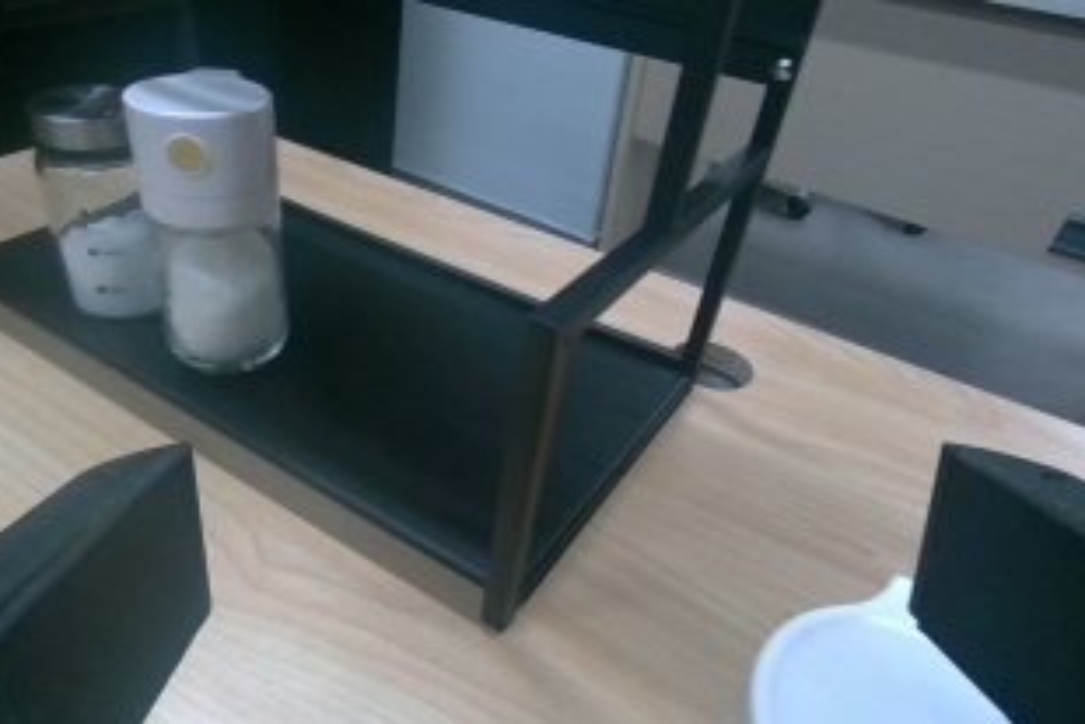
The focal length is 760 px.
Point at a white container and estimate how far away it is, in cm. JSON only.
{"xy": [201, 124], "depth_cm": 23.5}
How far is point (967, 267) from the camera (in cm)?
205.9
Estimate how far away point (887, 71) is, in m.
1.223
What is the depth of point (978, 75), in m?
1.159
